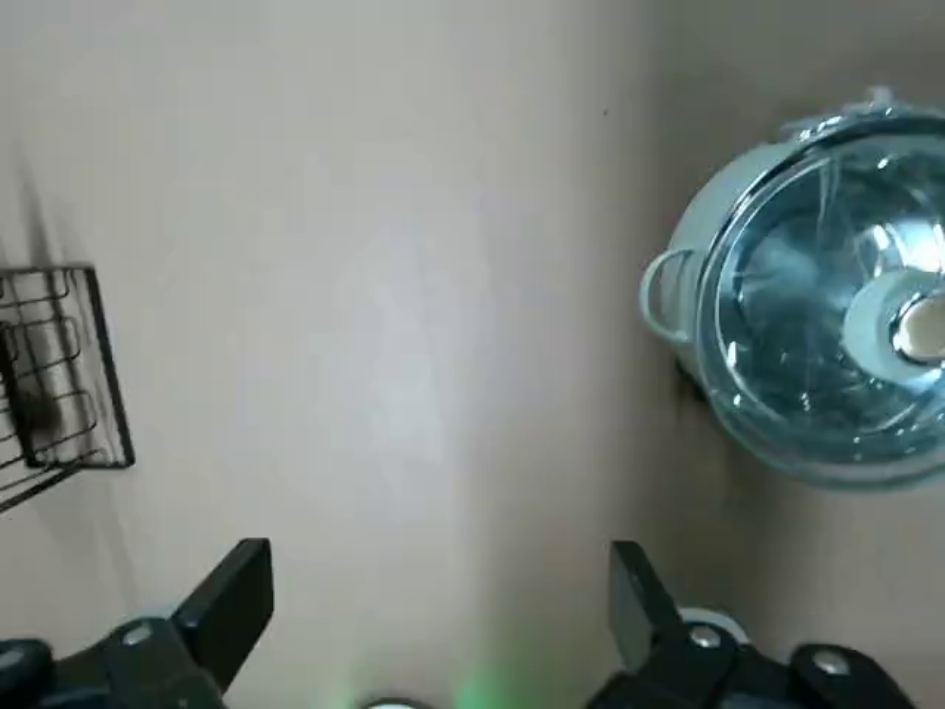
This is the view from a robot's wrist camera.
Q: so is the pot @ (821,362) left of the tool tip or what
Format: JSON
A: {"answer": false}
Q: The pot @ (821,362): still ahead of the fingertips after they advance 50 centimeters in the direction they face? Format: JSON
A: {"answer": false}
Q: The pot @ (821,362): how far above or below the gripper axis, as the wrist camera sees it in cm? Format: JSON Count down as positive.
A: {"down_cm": -1.0}
